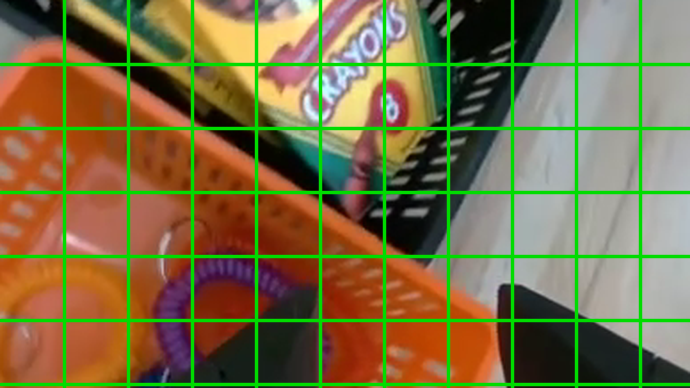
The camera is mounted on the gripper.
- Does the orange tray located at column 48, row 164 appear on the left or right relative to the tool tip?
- Left.
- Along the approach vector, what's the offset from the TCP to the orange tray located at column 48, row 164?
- 2.8 in.
